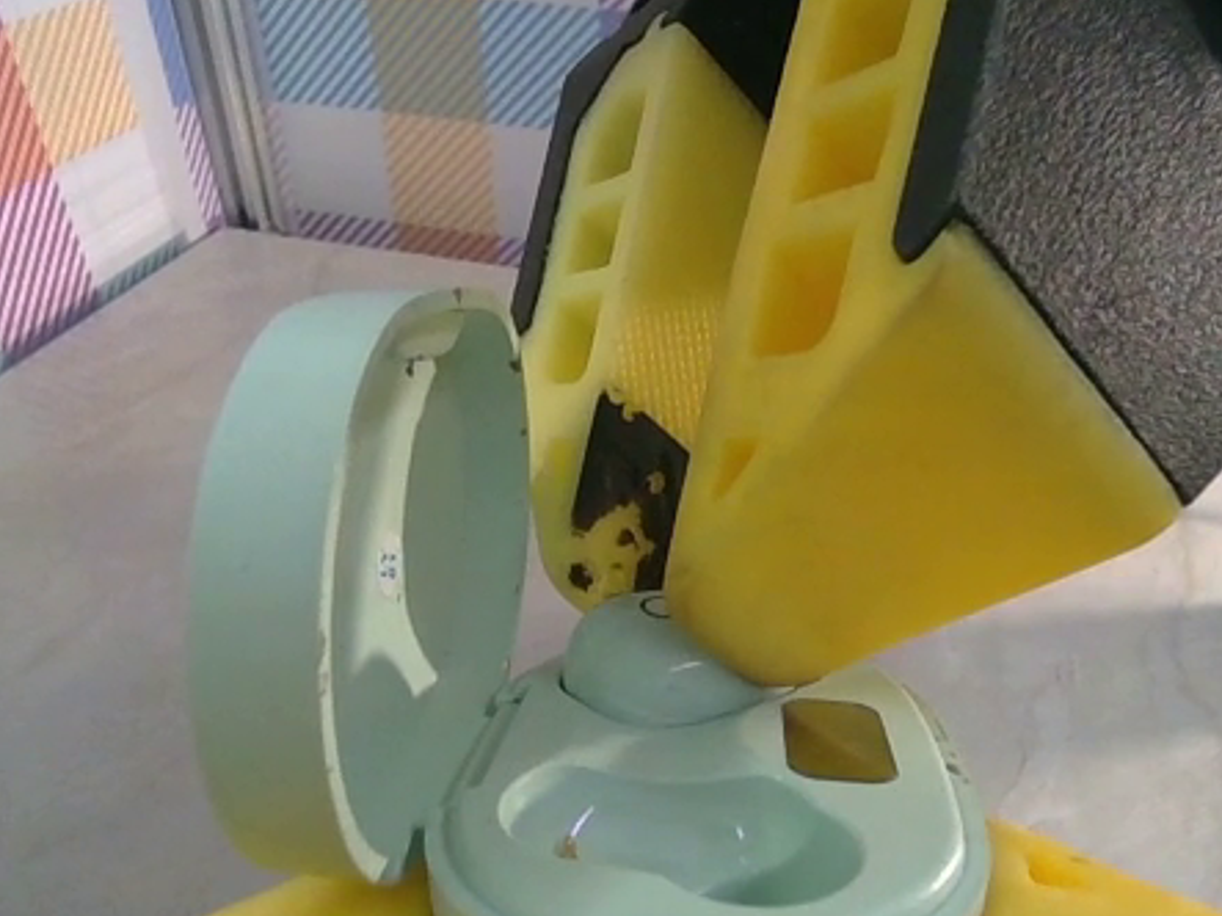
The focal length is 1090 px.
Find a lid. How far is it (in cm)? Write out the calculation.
Pixel: (362, 522)
Edges: (349, 872), (366, 293)
Size in the image = √((366 - 349)² + (872 - 293)²) = 579 px
Real size ≈ 4.0 cm
Depth = focal length · real size / size in the image = 1090 · 4.0 / 579 = 7.5 cm
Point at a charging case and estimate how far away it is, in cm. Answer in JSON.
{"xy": [710, 884], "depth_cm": 7.7}
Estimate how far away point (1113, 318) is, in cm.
8.1
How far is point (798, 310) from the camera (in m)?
0.090
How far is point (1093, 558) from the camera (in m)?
0.088
